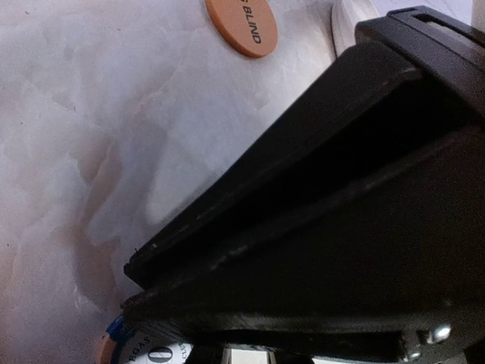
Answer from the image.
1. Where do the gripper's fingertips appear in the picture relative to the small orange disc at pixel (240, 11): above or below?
below
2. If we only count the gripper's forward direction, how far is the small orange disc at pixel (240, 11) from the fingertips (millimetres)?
80 millimetres
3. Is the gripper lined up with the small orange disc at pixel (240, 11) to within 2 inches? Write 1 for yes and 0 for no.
0
